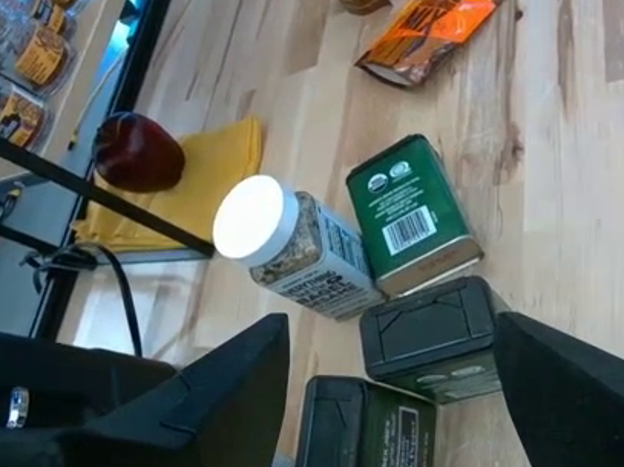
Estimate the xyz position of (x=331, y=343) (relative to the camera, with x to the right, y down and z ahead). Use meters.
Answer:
(0.013, 0.071, 0.315)

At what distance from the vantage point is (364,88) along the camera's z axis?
0.391 metres

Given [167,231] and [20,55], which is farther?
[167,231]

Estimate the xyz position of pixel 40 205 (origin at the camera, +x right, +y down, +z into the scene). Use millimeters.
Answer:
(-316, -32, 593)

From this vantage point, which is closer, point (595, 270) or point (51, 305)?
point (595, 270)

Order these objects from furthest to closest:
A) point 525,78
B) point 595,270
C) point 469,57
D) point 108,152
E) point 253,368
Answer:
point 108,152
point 469,57
point 525,78
point 595,270
point 253,368

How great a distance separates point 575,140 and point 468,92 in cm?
8.3

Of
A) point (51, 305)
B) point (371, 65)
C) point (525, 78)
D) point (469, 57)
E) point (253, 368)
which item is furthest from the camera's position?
point (51, 305)

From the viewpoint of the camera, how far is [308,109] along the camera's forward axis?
0.419 m

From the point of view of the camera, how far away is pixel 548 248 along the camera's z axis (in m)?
0.260

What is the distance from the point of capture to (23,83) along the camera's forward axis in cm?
32.7

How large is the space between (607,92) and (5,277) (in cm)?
279.3

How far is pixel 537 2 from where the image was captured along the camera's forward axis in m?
0.328

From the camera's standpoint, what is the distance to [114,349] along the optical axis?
445 millimetres

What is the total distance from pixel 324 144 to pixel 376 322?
212 mm

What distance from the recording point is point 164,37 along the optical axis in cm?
63.3

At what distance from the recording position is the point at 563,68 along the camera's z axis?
0.976ft

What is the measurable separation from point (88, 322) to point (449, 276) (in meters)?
0.363

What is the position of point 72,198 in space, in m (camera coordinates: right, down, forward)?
(-0.262, -0.038, 0.558)

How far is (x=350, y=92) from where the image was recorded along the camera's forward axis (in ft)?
1.307

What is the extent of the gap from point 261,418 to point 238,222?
0.168 m

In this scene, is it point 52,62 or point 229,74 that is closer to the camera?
point 52,62

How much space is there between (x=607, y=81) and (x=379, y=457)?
241 millimetres
